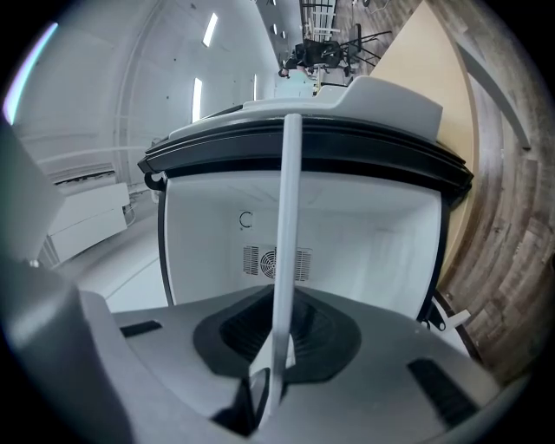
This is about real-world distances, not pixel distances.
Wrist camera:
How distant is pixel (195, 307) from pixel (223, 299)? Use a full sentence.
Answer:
Pixel (195, 307) lies at a distance from pixel (223, 299) of about 1.9 cm.
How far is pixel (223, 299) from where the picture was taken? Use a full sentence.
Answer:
Relative to the camera, pixel (223, 299) sits at a depth of 7.4 cm.
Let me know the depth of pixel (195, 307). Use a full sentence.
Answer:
Pixel (195, 307) sits 6.0 cm from the camera.
